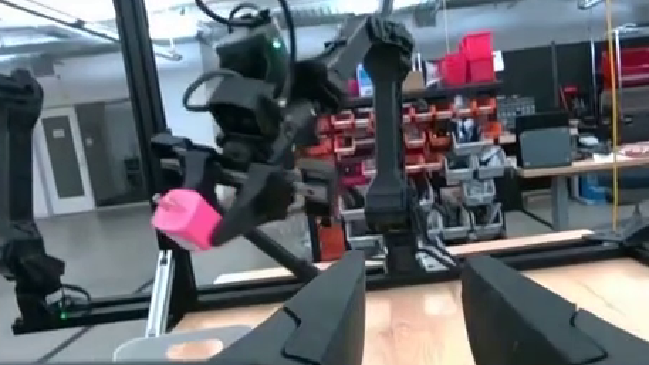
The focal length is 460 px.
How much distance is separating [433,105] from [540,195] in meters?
1.90

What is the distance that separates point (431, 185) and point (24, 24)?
4.90 m

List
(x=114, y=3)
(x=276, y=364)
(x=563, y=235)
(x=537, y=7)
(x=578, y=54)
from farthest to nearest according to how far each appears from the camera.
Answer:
(x=537, y=7) > (x=578, y=54) > (x=563, y=235) > (x=114, y=3) > (x=276, y=364)

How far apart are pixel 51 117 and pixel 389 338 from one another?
5.73 m

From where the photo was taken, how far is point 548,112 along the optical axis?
2079mm

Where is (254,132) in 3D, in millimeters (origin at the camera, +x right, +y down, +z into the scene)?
(-62, -45, 426)

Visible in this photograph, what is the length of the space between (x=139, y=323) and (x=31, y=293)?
0.17m

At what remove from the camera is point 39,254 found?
776mm

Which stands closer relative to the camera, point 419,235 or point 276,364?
point 276,364

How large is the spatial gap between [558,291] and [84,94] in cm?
572.2

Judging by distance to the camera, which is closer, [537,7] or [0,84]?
[0,84]

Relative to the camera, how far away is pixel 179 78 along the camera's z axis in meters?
5.12

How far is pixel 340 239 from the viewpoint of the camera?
2.73 m

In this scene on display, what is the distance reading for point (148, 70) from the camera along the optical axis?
726 mm

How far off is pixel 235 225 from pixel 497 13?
16.768 feet

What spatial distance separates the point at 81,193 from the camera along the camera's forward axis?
539.8cm

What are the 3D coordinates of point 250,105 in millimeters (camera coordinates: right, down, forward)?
(-61, -65, 397)

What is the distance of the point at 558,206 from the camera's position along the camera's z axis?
7.951 feet

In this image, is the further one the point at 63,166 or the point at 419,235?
the point at 63,166

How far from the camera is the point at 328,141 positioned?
248.2 centimetres

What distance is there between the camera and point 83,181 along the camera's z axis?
538.8cm

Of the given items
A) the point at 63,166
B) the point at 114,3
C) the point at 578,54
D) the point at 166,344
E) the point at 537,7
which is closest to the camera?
the point at 166,344

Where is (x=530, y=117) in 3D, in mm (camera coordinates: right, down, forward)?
(980, -311, 2096)
